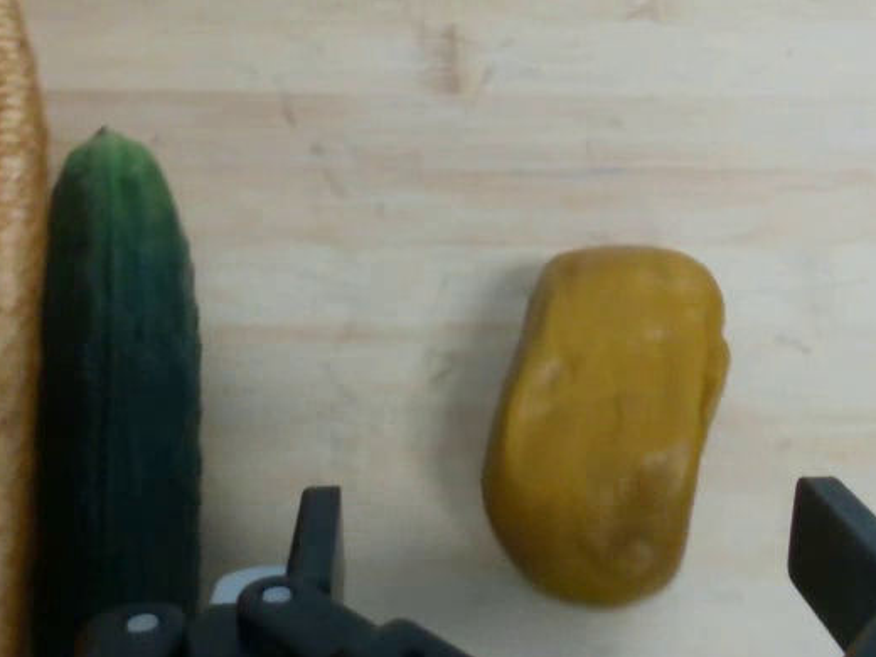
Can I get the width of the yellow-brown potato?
4.5 centimeters
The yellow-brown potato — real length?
Looks like 8.2 centimeters.
